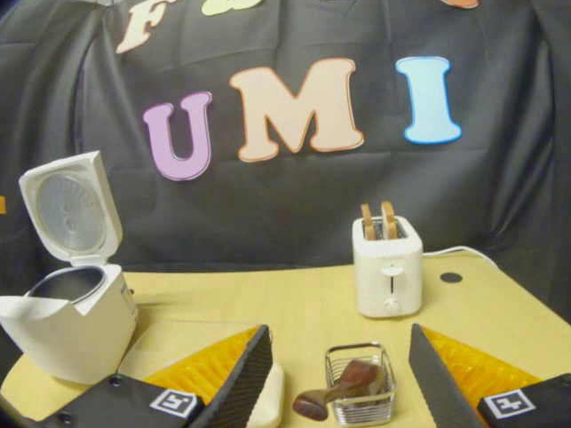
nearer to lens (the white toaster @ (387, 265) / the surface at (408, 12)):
white toaster @ (387, 265)
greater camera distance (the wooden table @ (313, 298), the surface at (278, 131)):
surface at (278, 131)
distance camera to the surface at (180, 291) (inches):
28.6
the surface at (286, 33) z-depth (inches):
28.4
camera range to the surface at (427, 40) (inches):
25.1
